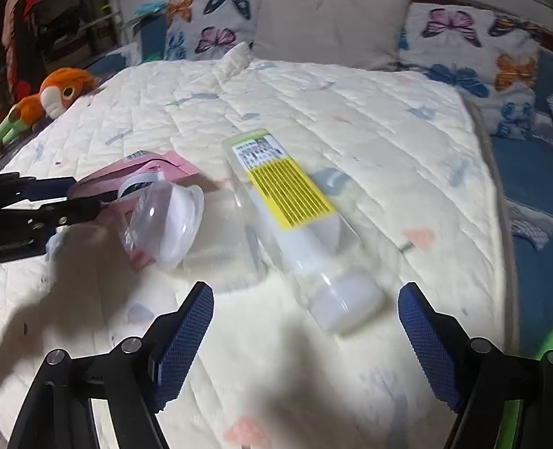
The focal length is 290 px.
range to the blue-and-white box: Not found.
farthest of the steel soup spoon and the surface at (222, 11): No steel soup spoon in view.
